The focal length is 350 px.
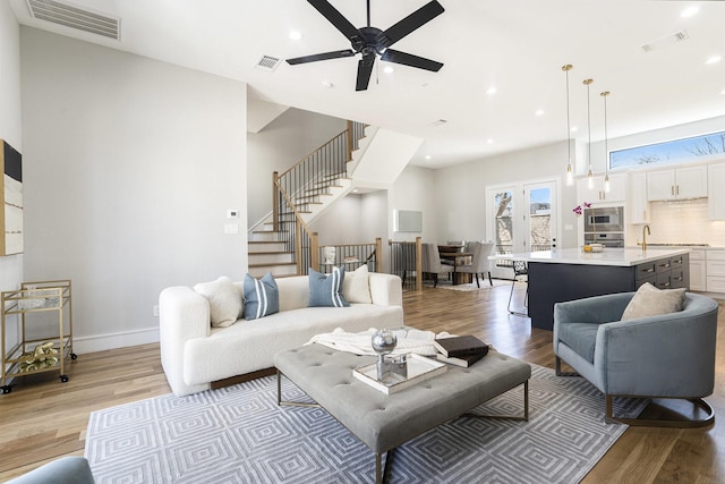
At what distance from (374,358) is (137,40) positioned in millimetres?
3714

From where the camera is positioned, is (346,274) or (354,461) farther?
(346,274)

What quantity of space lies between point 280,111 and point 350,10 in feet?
11.2

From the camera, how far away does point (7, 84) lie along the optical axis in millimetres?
2775

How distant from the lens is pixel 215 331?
8.55 feet

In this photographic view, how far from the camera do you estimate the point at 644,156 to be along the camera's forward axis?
6.81 m

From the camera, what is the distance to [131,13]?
2947 millimetres

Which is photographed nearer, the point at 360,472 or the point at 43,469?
the point at 43,469

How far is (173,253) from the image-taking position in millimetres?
3816

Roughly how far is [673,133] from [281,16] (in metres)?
7.32

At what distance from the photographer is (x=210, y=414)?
2.19 meters

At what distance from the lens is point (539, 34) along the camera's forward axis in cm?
328

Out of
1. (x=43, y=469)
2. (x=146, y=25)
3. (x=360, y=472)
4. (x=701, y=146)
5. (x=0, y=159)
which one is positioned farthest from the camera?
(x=701, y=146)

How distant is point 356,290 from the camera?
357cm

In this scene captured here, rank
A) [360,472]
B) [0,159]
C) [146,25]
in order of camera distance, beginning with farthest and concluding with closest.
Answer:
1. [146,25]
2. [0,159]
3. [360,472]

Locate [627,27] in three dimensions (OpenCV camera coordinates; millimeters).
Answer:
(2434, -1970, 3186)

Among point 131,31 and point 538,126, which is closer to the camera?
point 131,31

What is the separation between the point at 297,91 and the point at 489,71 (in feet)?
7.87

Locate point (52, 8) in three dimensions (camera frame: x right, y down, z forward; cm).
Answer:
(-261, -196, 291)

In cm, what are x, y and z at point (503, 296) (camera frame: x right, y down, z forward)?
(254, 98, 623)

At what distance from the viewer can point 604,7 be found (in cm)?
289

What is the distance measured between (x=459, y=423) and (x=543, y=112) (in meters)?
5.17

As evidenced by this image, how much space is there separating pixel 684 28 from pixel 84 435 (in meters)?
5.66
